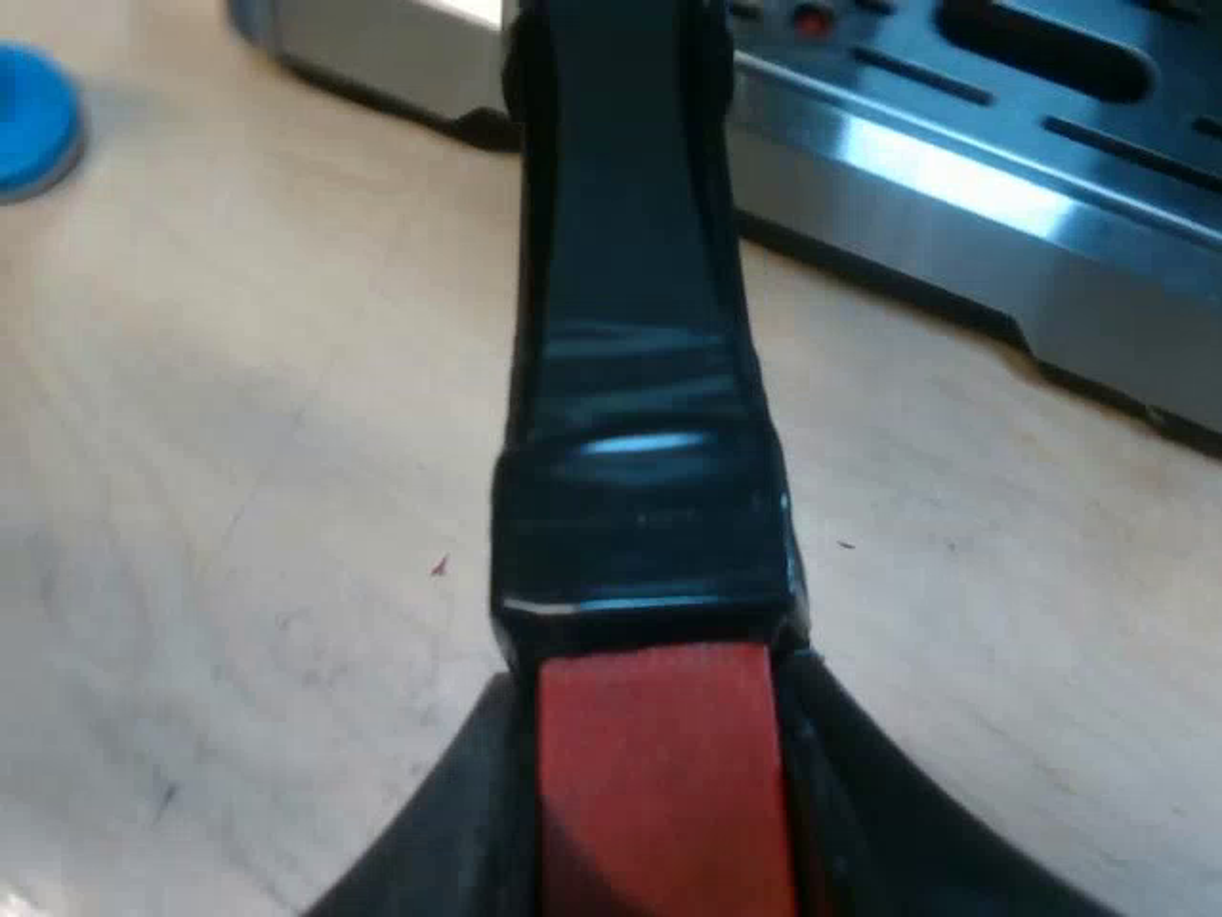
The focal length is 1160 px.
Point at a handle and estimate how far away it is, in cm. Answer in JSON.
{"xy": [631, 344], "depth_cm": 10.2}
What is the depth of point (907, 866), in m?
0.072
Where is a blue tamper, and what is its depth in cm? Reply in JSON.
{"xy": [29, 119], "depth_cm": 32.8}
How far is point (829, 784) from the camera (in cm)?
8.2
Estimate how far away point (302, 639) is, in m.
0.291
